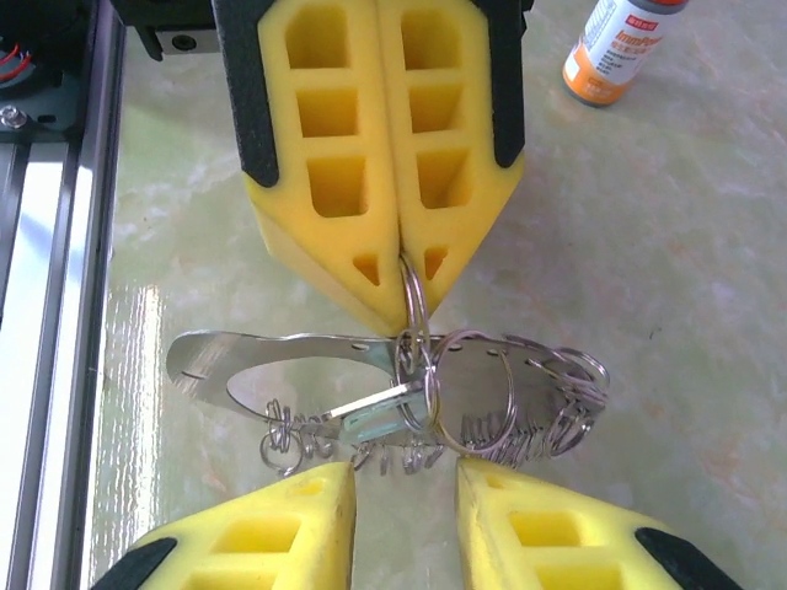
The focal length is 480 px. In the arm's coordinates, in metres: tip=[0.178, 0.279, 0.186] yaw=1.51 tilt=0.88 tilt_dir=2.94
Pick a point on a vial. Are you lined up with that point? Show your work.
Vial: pixel (624, 30)
Going straight down, the gripper lands at: (355, 508)
Gap right in the picture ≈ 0.174 m
Gap up in the picture ≈ 0.291 m
Picture right, in the arm's axes = (cos(yaw), sin(yaw)) = (cos(1.51), sin(1.51)) = (0.061, 0.998)
Picture up, in the arm's axes = (-sin(yaw), cos(yaw)) = (-0.998, 0.061)
Move = gap right × picture right + gap up × picture up = 0.174 × (0.061, 0.998) + 0.291 × (-0.998, 0.061) = (-0.280, 0.191) m
Goal = tip + move = (0.178, 0.279) + (-0.280, 0.191) = (-0.102, 0.470) m
Distance to move = √((-0.280)² + 0.191²) = 0.339 m
Lined up (within 0.02 m)? 0.339 ≥ 0.02, so no
